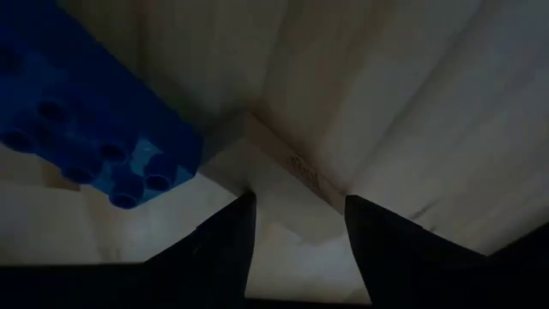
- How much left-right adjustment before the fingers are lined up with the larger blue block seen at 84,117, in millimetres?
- Left 62 millimeters.
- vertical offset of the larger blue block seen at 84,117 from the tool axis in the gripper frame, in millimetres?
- Up 40 millimeters.
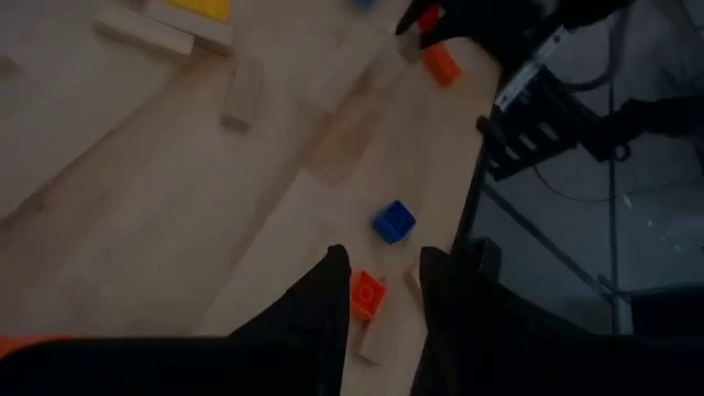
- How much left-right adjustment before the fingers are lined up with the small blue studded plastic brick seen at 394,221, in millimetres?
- Right 29 millimeters.
